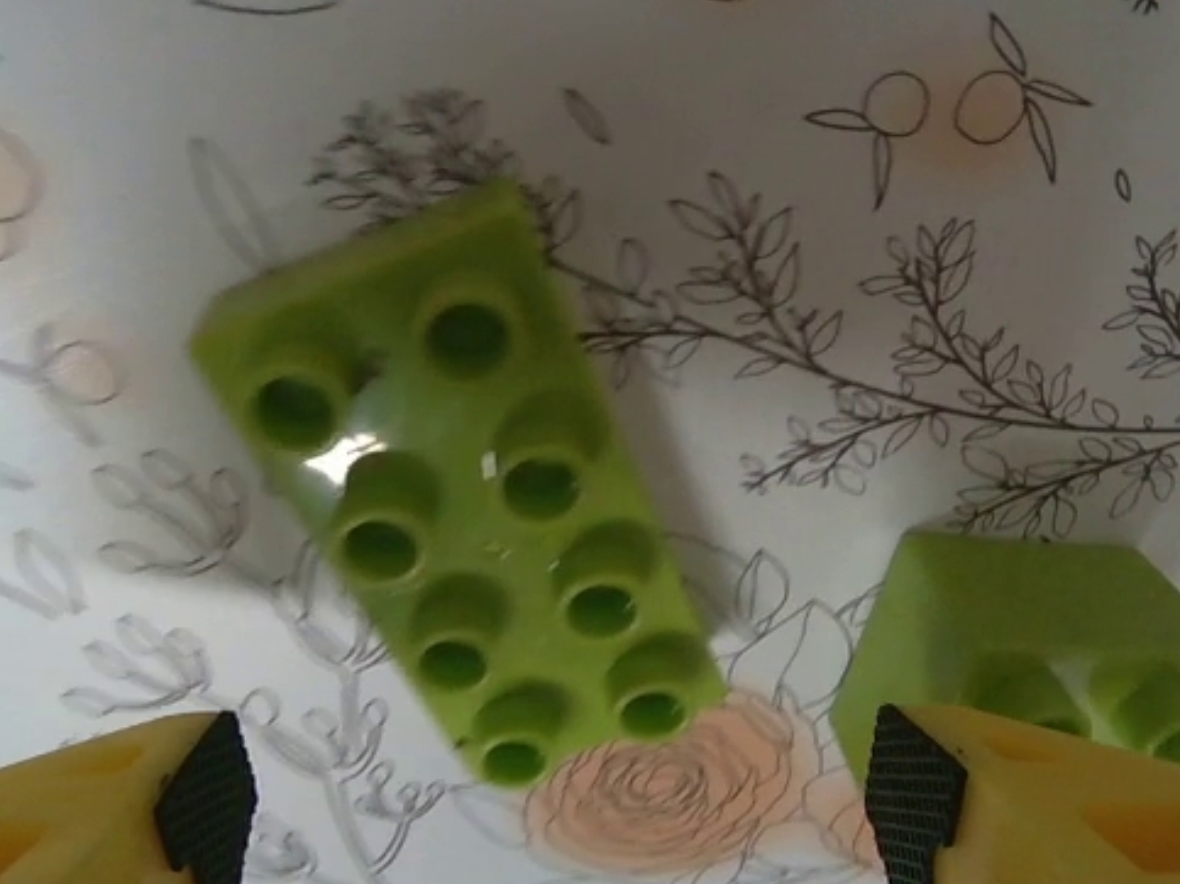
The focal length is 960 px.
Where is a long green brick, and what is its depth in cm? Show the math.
Position in the image: (458, 516)
Opposite edges: (328, 563), (623, 439)
Size in pixels = sqrt((623 - 328)^2 + (563 - 439)^2) = 320 px
Actual size ≈ 3.0 cm
Depth = focal length * actual size / size in pixels = 960 * 3.0 / 320 = 9.0 cm
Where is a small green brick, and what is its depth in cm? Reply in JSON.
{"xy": [1044, 650], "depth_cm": 9.7}
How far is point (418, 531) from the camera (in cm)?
8.7
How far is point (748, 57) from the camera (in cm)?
8.4
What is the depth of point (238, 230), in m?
0.09
